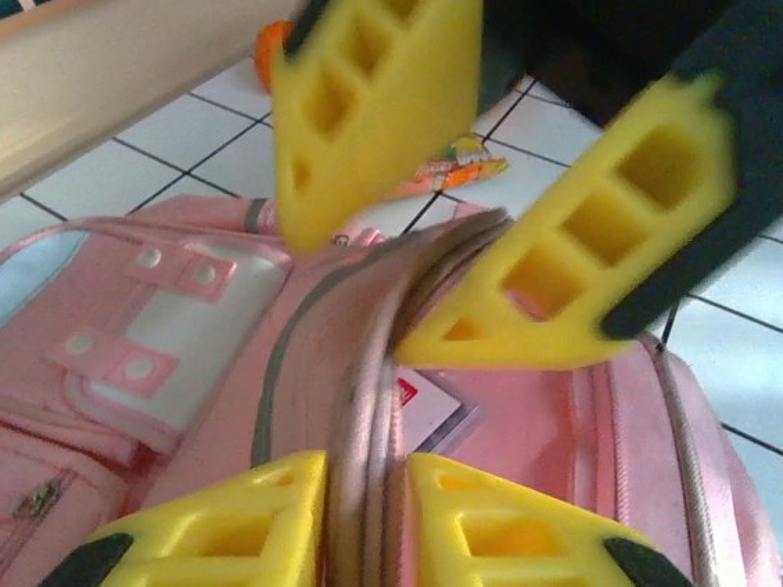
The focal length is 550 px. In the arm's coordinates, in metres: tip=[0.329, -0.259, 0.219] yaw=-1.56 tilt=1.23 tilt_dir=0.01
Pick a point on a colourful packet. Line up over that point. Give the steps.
Colourful packet: at (458, 169)
Where the gripper would land: (365, 480)
Gap right in the image ≈ 0.080 m
Gap up in the image ≈ 0.344 m
Image right, in the arm's axes = (cos(yaw), sin(yaw)) = (cos(-1.56), sin(-1.56)) = (0.011, -1.000)
Image up, in the arm's axes = (-sin(yaw), cos(yaw)) = (1.000, 0.011)
Move = gap right × image right + gap up × image up = 0.080 × (0.011, -1.000) + 0.344 × (1.000, 0.011) = (0.345, -0.076) m
Goal = tip + move = (0.329, -0.259) + (0.345, -0.076) = (0.674, -0.335) m
Length of the move = √(0.345² + (-0.076)²) = 0.353 m
Already lined up (within 0.02 m)? 0.353 ≥ 0.02, so no
